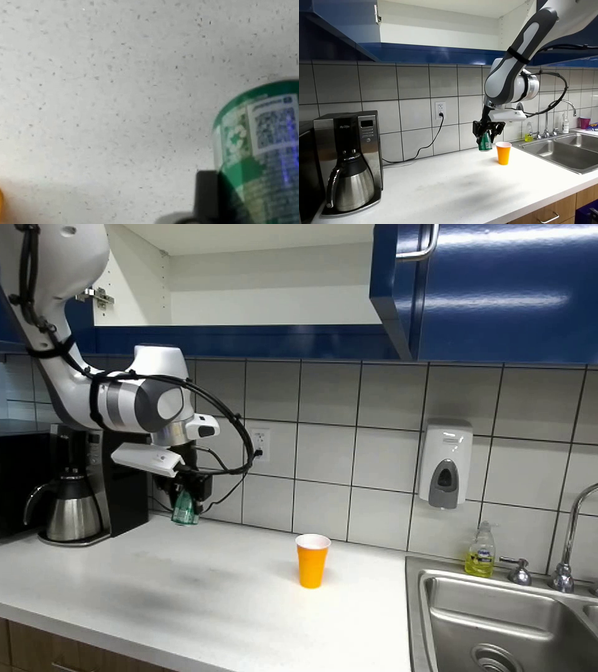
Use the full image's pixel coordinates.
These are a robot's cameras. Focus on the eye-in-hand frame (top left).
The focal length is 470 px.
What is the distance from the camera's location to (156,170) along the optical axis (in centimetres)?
44.6

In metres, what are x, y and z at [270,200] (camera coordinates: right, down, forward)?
(0.036, 0.026, 0.135)

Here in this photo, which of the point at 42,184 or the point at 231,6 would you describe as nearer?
the point at 231,6

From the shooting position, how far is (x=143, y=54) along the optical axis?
0.380 meters

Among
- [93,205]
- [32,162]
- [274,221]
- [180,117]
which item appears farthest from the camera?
[93,205]

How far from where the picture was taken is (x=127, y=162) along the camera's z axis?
0.441 m

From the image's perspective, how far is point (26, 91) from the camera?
0.402m

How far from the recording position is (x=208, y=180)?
0.155 m

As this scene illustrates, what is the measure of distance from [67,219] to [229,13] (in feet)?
0.871

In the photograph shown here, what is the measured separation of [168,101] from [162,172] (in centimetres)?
8.1

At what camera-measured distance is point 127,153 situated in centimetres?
43.6

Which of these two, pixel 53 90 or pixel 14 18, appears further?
pixel 53 90

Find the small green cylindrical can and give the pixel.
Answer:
(292, 130)

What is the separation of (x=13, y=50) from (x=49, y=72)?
3.0 cm

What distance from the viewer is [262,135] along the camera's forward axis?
0.150 metres

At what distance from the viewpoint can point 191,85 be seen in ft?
1.293

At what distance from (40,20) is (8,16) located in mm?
22

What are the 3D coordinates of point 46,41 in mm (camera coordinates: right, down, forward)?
(-77, -53, 376)
